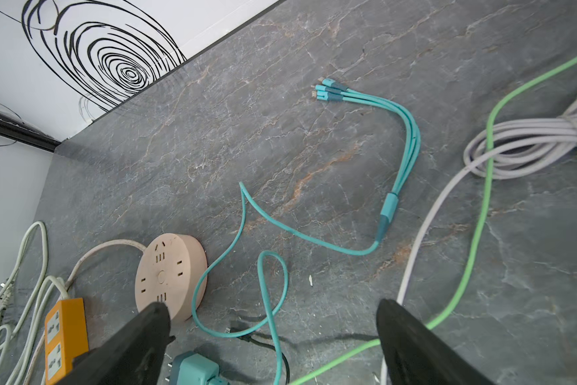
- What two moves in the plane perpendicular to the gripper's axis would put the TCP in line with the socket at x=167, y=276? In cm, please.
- left by 12.4cm and down by 12.8cm
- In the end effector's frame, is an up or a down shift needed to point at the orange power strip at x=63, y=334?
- down
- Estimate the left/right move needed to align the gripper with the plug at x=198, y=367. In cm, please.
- left by 7.2cm
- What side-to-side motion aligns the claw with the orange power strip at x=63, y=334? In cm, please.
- left by 31.2cm
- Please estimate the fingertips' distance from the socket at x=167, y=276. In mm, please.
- 223mm
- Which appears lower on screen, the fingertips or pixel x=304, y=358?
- pixel x=304, y=358
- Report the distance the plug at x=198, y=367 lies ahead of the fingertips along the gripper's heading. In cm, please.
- 6.2cm
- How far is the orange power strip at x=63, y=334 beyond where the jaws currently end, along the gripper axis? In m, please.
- 0.146m
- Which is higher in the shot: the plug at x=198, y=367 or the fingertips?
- the fingertips
